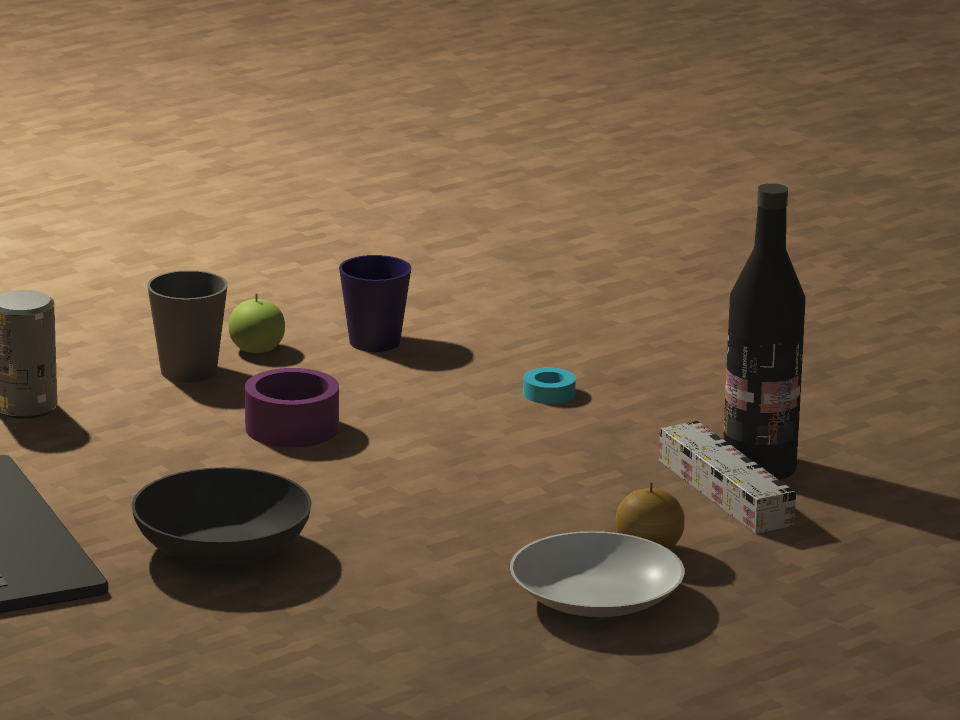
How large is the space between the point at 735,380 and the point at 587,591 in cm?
33.7

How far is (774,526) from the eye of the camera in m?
3.584

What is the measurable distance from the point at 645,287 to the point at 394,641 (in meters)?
0.946

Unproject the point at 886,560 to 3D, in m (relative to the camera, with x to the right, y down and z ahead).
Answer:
(0.393, 0.194, 3.526)

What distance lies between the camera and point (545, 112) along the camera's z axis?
15.645ft

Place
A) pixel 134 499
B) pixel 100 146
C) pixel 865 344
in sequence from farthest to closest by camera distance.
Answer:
pixel 100 146 > pixel 865 344 > pixel 134 499

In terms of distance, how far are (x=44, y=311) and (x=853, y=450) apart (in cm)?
84.8

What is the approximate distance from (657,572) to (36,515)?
612 mm

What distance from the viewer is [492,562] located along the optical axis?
11.510 ft

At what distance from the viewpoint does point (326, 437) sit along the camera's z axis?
12.364 feet

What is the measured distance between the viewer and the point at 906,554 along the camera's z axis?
11.611 ft

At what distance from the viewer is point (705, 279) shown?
4.216m

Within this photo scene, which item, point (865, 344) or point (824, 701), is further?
point (865, 344)

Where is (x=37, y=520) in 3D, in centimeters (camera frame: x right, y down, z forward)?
(-43.1, 15.6, 355.2)

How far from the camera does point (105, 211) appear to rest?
14.423ft

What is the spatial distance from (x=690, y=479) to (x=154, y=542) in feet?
1.857

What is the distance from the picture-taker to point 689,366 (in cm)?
397.2

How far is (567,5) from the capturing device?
521.5 cm

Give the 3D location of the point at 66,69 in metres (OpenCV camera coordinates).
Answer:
(-0.556, -0.390, 4.905)

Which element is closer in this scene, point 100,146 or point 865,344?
point 865,344

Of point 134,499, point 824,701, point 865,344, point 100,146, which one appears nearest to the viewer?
point 824,701

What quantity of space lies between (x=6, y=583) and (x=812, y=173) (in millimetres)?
1497
